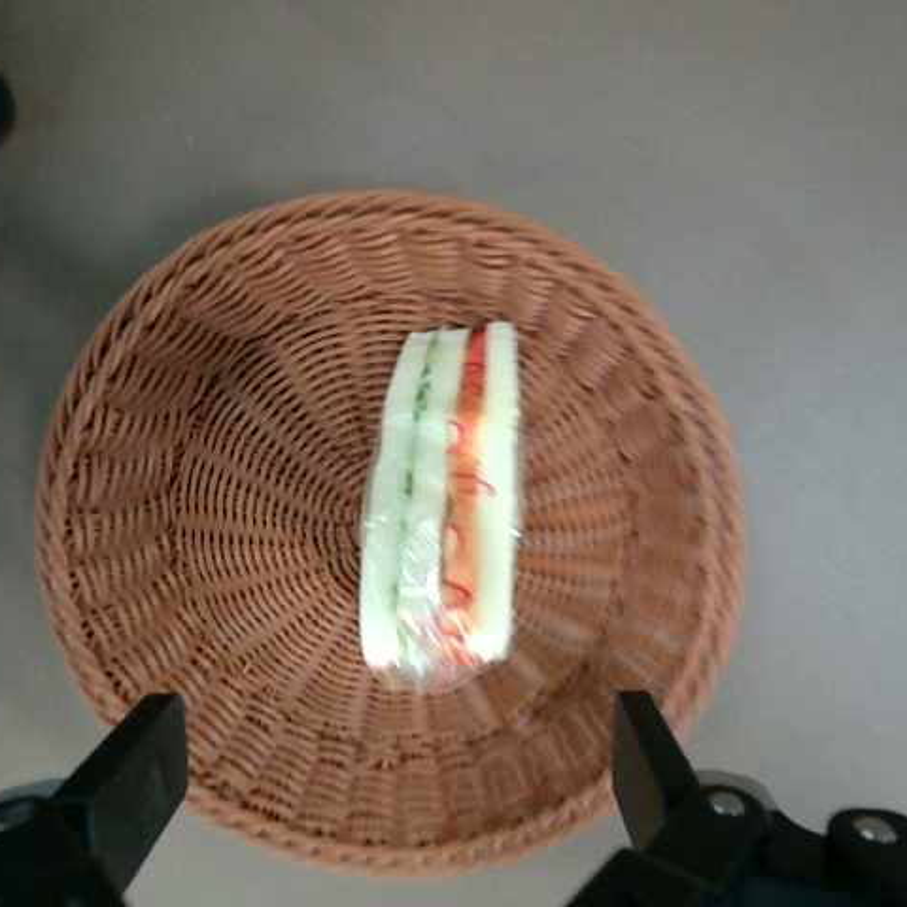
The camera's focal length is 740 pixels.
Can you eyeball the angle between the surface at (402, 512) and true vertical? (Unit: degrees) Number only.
43
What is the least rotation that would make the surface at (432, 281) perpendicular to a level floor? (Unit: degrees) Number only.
29
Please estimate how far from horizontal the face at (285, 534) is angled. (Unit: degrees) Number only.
5
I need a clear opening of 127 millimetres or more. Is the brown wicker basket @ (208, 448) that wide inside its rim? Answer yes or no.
Yes.
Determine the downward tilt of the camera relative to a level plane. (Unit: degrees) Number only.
80
